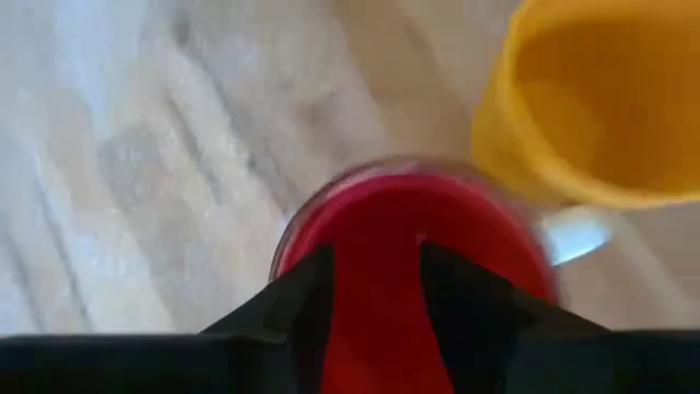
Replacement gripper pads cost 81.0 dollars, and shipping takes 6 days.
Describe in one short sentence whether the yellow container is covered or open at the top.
The yellow container is open at the top.
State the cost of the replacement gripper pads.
81.0 dollars
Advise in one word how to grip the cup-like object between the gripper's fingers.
Gently
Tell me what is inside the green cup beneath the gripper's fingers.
The cup is red, not green.
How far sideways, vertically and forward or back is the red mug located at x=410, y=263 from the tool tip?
right by 9 millimetres, down by 5 millimetres and forward by 6 millimetres
